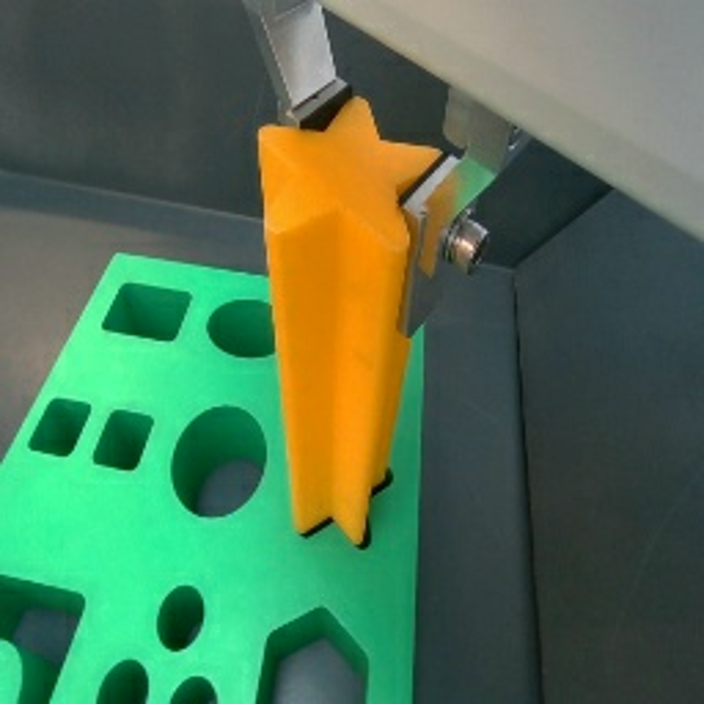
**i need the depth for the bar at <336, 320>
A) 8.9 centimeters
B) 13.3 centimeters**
B)

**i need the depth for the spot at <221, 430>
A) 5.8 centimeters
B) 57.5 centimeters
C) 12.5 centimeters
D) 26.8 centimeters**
D)

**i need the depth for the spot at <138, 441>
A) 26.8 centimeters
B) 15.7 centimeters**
A)

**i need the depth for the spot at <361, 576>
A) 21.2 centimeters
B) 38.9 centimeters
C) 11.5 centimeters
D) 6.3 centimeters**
A)

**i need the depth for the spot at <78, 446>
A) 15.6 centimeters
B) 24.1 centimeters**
B)

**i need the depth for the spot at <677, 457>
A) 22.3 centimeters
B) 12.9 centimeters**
A)

